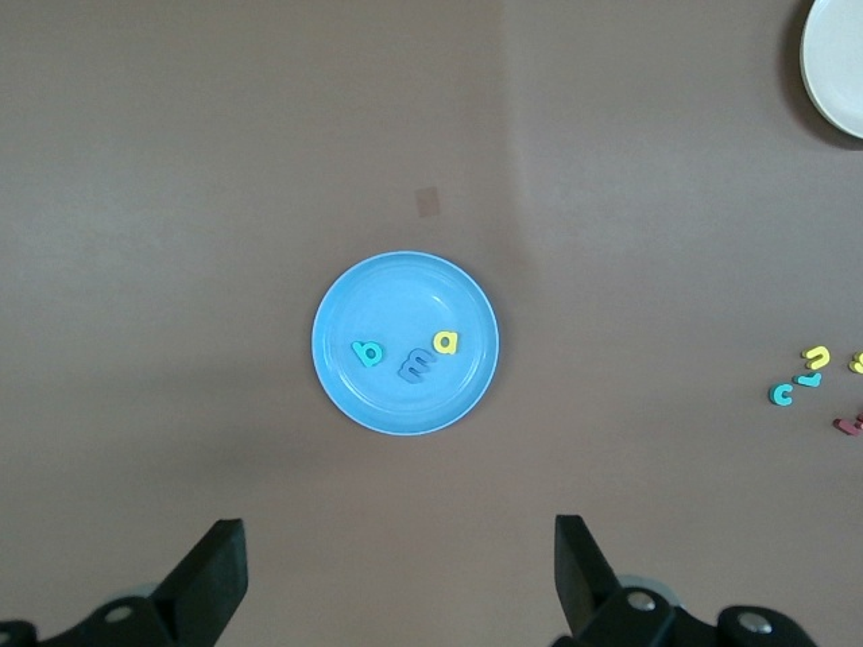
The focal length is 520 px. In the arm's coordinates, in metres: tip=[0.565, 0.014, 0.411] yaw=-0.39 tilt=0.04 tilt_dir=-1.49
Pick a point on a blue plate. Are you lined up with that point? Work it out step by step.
Blue plate: at (406, 326)
Spot straight below the gripper: (420, 341)
Offset right in the image ≈ -0.014 m
Offset up in the image ≈ 0.016 m
Image right, in the arm's axes = (cos(yaw), sin(yaw)) = (cos(-0.39), sin(-0.39)) = (0.925, -0.380)
Image up, in the arm's axes = (-sin(yaw), cos(yaw)) = (0.380, 0.925)
Move = offset right × image right + offset up × image up = -0.014 × (0.925, -0.380) + 0.016 × (0.380, 0.925) = (-0.007, 0.020) m
New position = tip + move = (0.565, 0.014) + (-0.007, 0.020) = (0.558, 0.034) m
Distance to move = √((-0.007)² + 0.020²) = 0.021 m
Lined up (within 0.02 m)? 0.021 ≥ 0.02, so no
